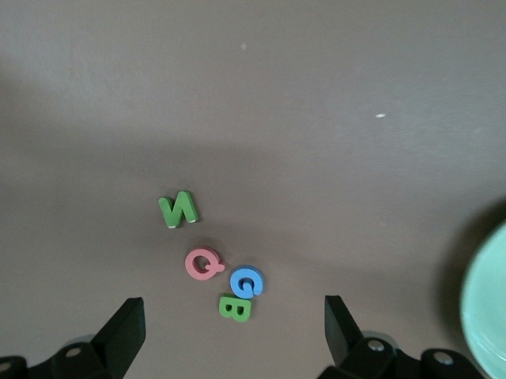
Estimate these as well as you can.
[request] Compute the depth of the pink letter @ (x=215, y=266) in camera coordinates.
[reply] 0.298 m
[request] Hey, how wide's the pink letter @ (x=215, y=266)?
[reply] 0.036 m
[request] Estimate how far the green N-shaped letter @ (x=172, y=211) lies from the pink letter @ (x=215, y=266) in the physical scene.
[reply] 0.068 m
